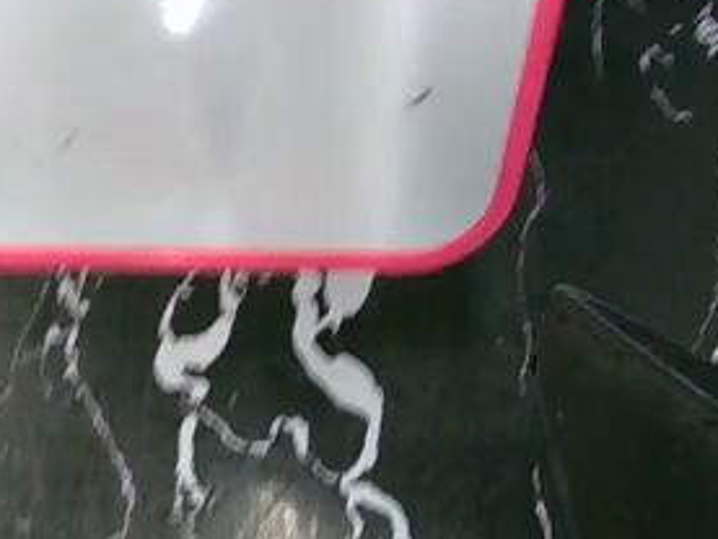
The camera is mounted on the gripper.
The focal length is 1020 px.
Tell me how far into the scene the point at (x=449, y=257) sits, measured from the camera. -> Close to 28.7 centimetres.
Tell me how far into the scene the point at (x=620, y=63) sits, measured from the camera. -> Close to 29.4 centimetres.
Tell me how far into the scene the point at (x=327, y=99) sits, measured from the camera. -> Close to 25.5 centimetres.
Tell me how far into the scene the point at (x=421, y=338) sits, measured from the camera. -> Close to 29.7 centimetres.
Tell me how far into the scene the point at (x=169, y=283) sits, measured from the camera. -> Close to 28.7 centimetres.
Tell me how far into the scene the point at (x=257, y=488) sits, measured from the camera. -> Close to 29.6 centimetres.
